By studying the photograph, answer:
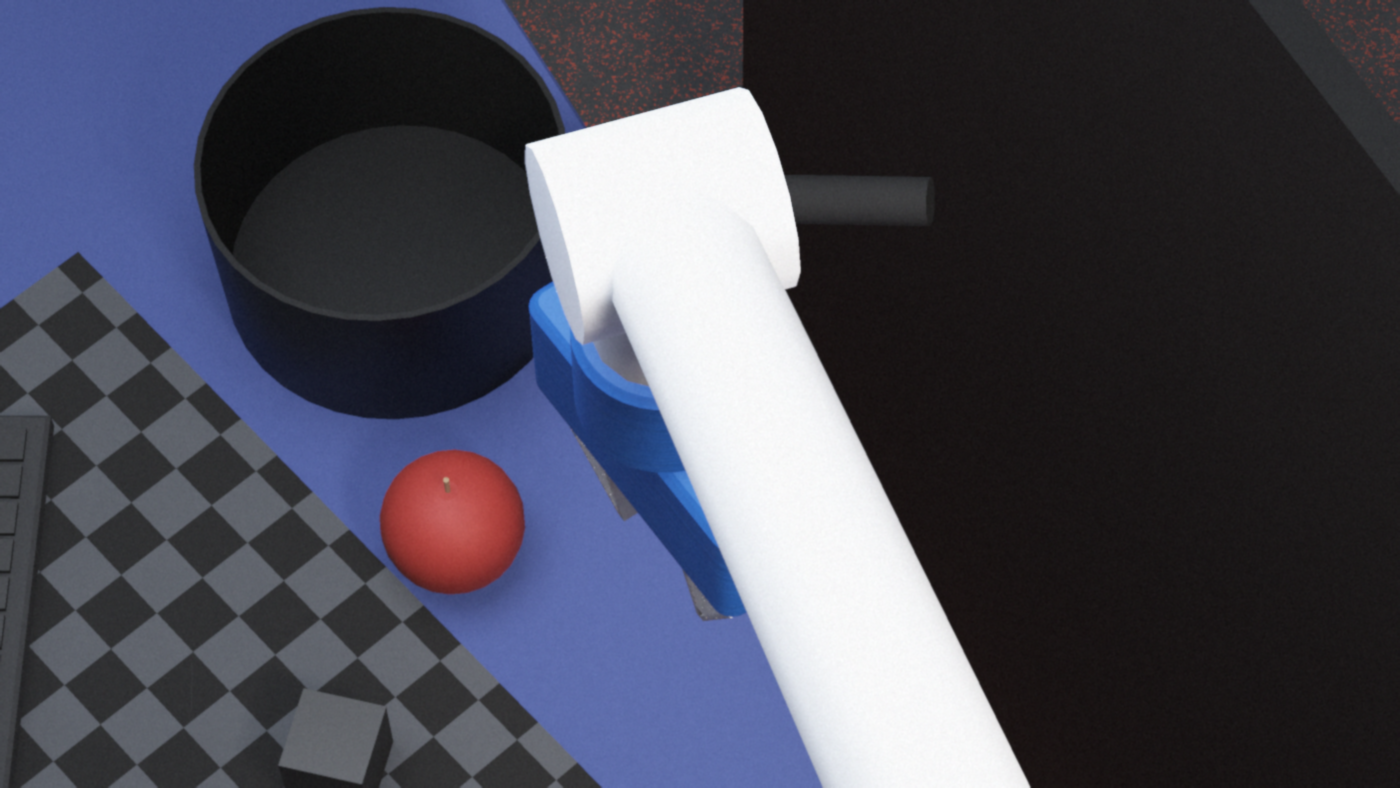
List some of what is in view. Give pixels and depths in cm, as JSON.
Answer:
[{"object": "cube", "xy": [336, 743], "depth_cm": 151.4}]

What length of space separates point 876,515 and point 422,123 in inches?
29.27

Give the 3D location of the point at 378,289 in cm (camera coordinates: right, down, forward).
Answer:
(-15.3, -5.0, 166.6)

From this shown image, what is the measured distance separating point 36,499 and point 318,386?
13.8 centimetres

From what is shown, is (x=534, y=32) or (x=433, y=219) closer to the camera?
(x=433, y=219)

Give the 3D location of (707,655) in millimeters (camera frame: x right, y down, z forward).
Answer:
(3, 117, 1575)

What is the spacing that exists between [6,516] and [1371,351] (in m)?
0.628

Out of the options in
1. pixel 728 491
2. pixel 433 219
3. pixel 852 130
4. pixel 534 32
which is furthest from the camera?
pixel 534 32

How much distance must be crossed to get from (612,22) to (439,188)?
3.799ft

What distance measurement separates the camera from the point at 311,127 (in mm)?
1692

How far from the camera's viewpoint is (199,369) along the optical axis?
5.414 ft

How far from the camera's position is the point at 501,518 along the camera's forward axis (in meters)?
1.552

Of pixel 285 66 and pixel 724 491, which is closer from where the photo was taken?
pixel 724 491

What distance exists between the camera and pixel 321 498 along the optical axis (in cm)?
161.6

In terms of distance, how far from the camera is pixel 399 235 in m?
1.681

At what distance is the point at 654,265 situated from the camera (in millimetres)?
1099

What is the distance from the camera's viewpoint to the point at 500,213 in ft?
5.533

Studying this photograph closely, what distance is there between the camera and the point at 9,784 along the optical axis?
5.037 ft
